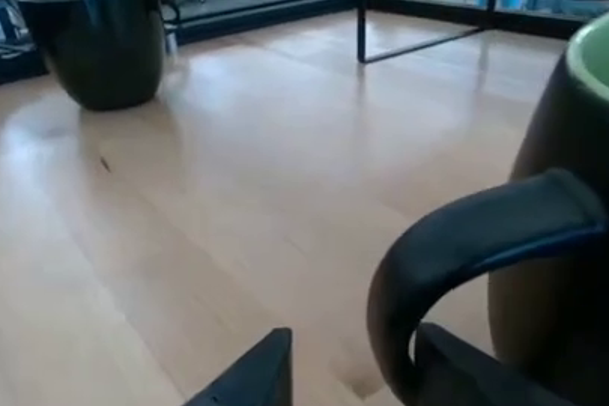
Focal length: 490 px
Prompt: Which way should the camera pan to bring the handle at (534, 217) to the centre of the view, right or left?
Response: right

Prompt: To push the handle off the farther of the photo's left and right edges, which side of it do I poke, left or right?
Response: right

